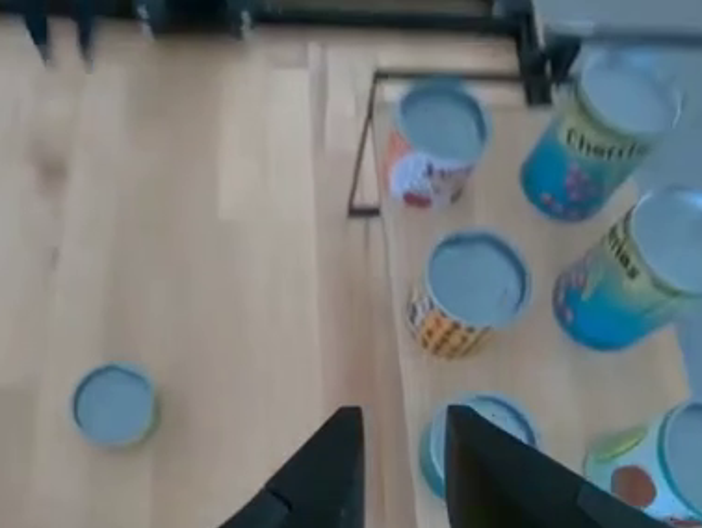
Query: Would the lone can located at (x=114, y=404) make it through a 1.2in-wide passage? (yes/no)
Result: No
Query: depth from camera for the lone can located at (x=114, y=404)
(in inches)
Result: 18.8
